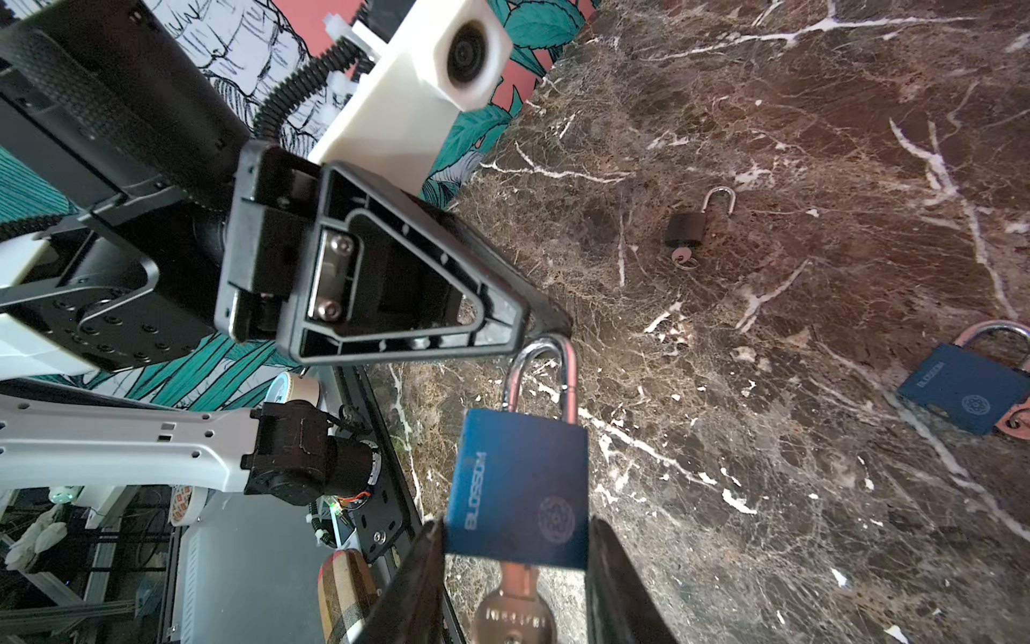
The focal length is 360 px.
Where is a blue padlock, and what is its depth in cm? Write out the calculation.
Pixel: (518, 484)
Endpoints: (459, 448), (587, 452)
Size in the image = √((587 - 459)² + (452 - 448)²) = 128 px
Physical size ≈ 3.5 cm
Depth = focal length × physical size / size in the image = 360 × 3.5 / 128 = 9.8 cm
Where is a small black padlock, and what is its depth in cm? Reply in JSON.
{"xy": [684, 227], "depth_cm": 33.9}
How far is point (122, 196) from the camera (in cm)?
14.4
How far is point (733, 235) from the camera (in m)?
0.319
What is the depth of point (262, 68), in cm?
45.3
